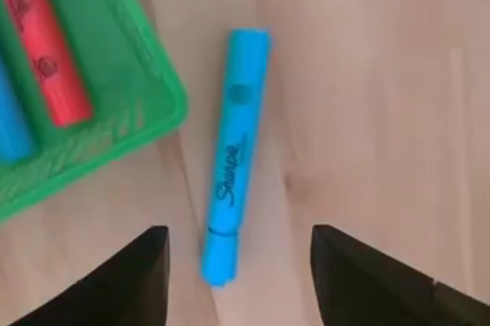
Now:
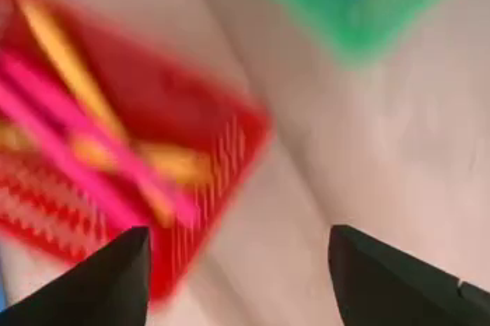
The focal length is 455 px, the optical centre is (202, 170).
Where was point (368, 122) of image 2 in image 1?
[29, 256]
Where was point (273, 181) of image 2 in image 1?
out of view
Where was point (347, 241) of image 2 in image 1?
on the gripper
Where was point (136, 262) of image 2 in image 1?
on the gripper
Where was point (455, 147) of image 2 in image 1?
hidden
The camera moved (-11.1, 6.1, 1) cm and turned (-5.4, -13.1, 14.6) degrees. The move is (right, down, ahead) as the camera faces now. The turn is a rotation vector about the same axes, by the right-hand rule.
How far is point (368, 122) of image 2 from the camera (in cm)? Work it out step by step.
Match in image 1: (29, 256)
Lens distortion: small
Without the rotation = (29, 256) rotated by (5.4, 13.1, -14.6) degrees = (161, 234)
Parallax in x = 161 - 368 = -207 px
Pixels from centre = 161 - 202 = -41 px
Depth = (focal length * move right - pixels from centre * move ahead) / parallax = (455 * (-11.1) - (-41) * 1) / (-207) = (-5050.5 - (-41)) / (-207) = -5009.5 / (-207) = 24.2 cm
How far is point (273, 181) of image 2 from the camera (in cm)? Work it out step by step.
Match in image 1: out of view, so can't triangulate
Estimated depth ≈ 25.5 cm
